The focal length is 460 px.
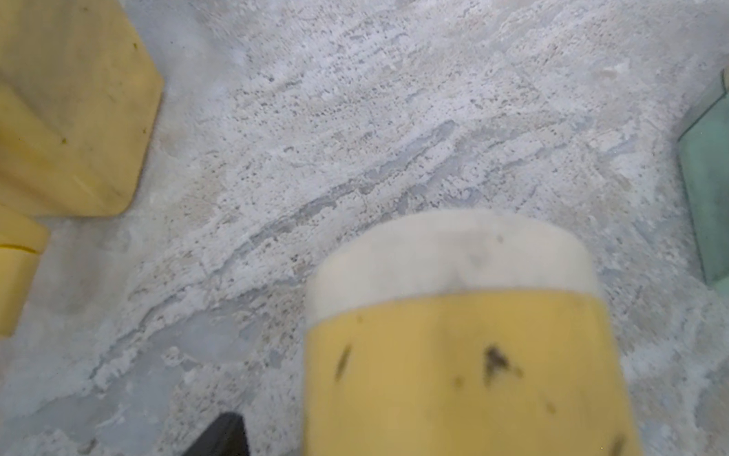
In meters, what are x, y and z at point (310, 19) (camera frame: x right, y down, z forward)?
(-0.022, -0.080, 0.183)

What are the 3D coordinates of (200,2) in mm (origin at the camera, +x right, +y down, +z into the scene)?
(-66, -87, 187)

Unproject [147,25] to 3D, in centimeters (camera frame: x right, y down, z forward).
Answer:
(-8.4, -7.5, 18.2)

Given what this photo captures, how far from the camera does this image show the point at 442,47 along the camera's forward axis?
178 millimetres

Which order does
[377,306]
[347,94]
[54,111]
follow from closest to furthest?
[377,306], [54,111], [347,94]

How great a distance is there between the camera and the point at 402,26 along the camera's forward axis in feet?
0.597

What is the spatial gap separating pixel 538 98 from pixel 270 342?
123 mm

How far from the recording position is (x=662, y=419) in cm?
12.9

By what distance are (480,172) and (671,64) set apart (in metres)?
0.099

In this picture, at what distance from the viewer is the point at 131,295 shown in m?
0.145

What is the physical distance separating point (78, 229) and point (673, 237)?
0.190m

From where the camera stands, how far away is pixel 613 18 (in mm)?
183

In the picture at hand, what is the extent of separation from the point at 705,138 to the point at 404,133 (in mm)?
99

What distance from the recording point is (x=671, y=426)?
0.128m

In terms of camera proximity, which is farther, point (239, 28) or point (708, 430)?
point (239, 28)

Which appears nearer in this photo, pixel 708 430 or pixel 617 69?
pixel 708 430

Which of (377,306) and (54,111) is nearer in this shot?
(377,306)

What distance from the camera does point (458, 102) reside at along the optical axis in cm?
16.8

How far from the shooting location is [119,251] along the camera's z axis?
0.150m

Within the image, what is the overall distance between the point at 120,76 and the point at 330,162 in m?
0.068

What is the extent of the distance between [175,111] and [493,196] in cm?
11.5

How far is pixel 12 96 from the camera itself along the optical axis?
0.103 meters

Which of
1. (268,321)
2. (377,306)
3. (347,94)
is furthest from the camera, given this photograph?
(347,94)
